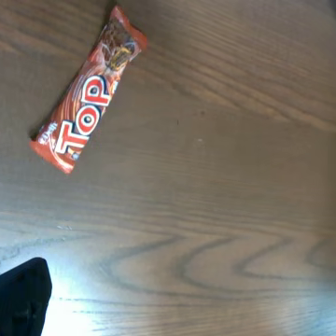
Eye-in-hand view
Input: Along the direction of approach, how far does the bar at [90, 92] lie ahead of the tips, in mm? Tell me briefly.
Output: Something like 247 millimetres.
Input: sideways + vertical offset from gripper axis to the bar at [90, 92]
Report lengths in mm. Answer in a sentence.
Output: 108 millimetres to the left and 4 millimetres up should do it.
